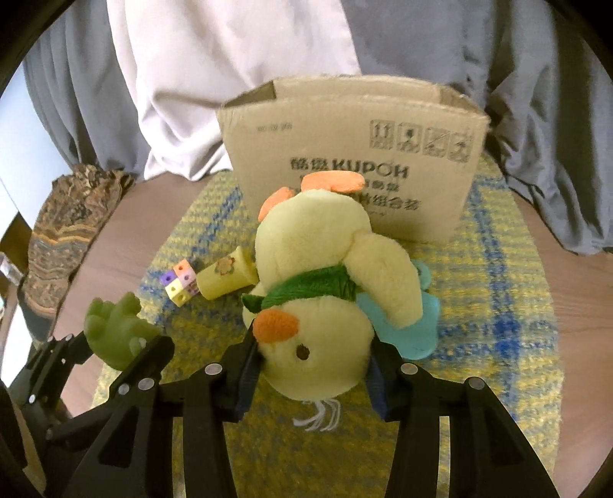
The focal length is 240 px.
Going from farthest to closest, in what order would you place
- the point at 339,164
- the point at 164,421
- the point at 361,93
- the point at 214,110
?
the point at 214,110 > the point at 361,93 > the point at 339,164 > the point at 164,421

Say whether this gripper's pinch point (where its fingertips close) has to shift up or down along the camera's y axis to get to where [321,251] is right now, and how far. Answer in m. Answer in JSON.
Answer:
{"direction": "up", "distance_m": 0.042}

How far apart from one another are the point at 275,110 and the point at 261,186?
0.283 feet

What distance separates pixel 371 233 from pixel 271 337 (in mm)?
62

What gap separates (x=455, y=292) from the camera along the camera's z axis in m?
0.20

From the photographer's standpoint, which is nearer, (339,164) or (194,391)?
(194,391)

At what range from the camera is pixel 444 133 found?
0.442 ft

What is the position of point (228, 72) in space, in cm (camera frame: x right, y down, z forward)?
(-13.8, -32.8, 28.9)

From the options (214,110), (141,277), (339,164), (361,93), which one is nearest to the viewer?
(339,164)

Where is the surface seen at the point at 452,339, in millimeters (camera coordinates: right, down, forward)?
(123, 66, 171)

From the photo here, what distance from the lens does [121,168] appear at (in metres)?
0.52

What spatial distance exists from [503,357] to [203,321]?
0.29 metres

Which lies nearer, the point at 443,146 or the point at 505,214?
the point at 443,146

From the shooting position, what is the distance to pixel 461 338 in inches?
6.66

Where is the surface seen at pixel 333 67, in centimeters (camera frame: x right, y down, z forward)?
(4.1, -34.5, 31.0)

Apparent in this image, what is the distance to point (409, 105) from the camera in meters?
0.13

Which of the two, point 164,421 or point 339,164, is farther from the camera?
point 339,164

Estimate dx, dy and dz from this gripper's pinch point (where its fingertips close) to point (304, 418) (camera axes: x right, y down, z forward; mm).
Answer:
(-5, 81, 24)

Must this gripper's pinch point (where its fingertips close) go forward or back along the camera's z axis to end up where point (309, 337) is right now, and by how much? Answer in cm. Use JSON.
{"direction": "back", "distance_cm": 4.3}

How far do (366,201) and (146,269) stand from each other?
29.7 centimetres

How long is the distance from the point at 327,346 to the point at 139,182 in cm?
66.2

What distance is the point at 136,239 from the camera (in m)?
0.33

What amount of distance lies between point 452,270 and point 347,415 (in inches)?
6.74

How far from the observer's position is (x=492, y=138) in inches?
12.02

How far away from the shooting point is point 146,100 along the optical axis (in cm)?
25.8

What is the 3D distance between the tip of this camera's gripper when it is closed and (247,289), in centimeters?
12.0

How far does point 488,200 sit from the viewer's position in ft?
0.88
